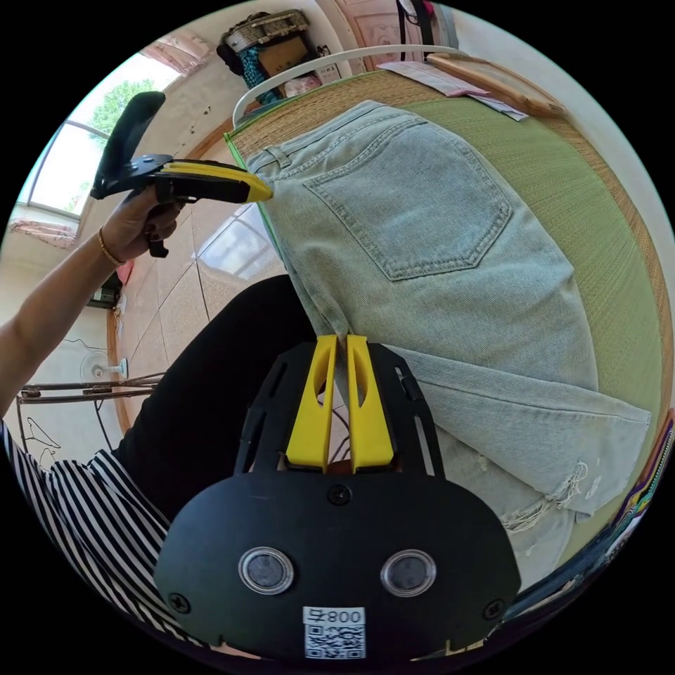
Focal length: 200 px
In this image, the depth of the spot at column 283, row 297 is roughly 20.9 cm.
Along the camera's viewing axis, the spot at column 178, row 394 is 16.4 cm out.
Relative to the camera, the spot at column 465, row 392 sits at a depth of 14.8 cm.
